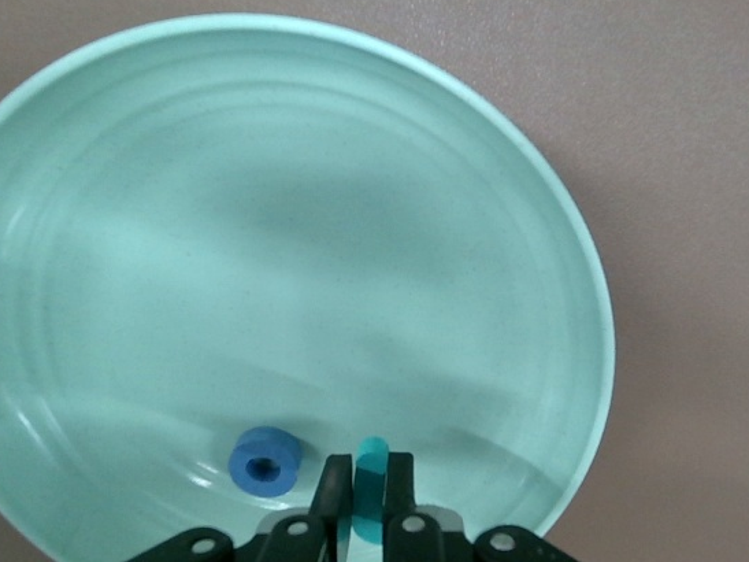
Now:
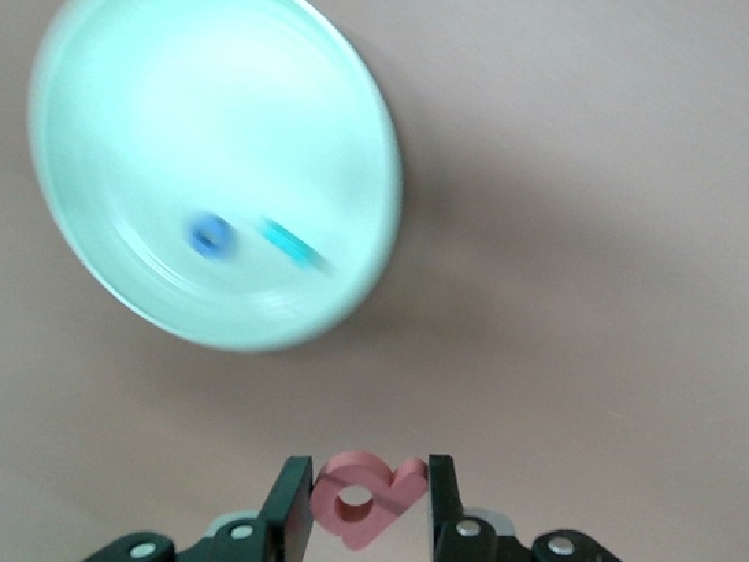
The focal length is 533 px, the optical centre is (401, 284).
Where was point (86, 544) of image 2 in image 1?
out of view
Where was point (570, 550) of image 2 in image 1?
on the gripper
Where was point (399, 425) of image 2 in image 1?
out of view
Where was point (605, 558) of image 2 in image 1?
on the gripper
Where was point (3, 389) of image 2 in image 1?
out of view
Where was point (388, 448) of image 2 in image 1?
out of view
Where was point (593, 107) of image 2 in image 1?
out of view
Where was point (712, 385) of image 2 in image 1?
out of view
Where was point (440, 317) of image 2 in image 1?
[636, 519]
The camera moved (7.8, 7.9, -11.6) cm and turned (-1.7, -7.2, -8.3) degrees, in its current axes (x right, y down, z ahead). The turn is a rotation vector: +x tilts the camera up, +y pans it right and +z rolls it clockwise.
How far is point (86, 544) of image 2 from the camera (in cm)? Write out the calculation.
In image 1: out of view, so can't triangulate
Depth ≈ 42.3 cm
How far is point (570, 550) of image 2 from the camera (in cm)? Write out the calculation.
In image 1: it moves with the camera, so can't triangulate
Depth ≈ 10.5 cm
